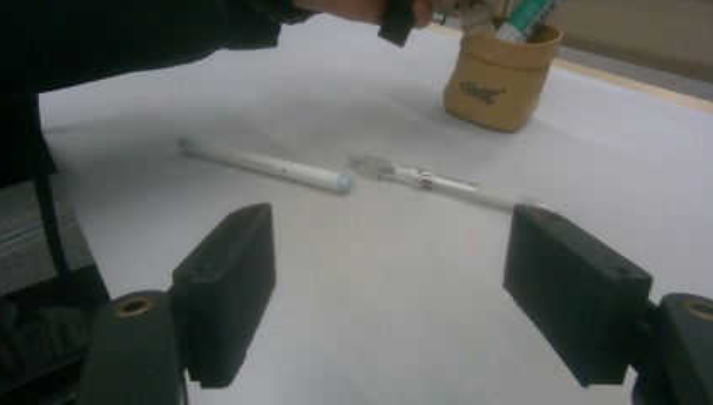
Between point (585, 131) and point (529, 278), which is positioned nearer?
point (529, 278)

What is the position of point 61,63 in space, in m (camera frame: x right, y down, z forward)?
(-0.185, -0.087, 0.230)

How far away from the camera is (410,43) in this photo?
51.3 cm

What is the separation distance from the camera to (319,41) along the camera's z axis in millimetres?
510

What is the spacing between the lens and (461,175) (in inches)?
11.00

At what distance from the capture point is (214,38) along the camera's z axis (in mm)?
273

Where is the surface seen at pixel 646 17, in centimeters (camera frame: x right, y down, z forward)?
(108.2, -69.0, 136.4)

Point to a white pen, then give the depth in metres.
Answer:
(265, 166), 0.272 metres

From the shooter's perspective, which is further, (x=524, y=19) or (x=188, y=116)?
(x=188, y=116)

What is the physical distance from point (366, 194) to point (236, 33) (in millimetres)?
166

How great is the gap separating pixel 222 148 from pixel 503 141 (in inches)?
9.17

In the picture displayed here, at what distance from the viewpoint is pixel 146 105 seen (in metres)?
0.355

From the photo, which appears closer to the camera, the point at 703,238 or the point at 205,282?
the point at 205,282

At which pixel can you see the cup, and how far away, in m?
(503,77), 0.296 m

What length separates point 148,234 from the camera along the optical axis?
22.7 centimetres

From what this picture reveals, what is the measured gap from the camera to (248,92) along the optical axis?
1.259ft

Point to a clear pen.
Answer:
(439,182)

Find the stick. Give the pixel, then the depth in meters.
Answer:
(529, 17), 0.287 meters

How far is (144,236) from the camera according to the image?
8.89 inches

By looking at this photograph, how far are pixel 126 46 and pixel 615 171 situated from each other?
36.7 cm

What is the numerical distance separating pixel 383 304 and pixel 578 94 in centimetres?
34.8
